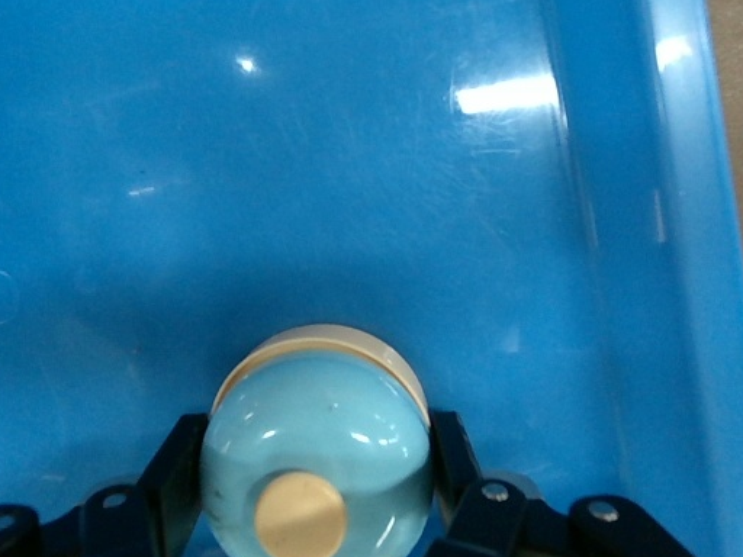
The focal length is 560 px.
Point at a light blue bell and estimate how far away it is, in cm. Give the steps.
Location: (324, 403)
Edge pixels: (202, 450), (430, 450)
Apparent size = 430 - 202 = 228 px
Real size ≈ 5.4 cm
Distance = focal length * real size / apparent size = 560 * 5.4 / 228 = 13.3 cm
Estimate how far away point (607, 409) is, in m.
0.15
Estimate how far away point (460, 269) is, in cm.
15.5
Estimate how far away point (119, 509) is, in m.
0.11
